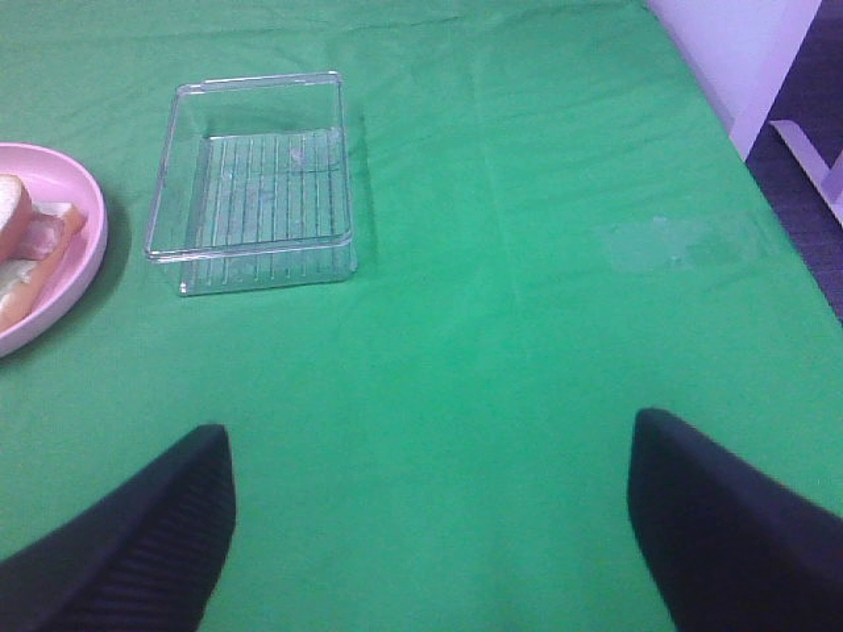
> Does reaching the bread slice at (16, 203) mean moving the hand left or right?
left
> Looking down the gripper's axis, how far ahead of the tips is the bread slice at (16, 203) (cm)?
33.1
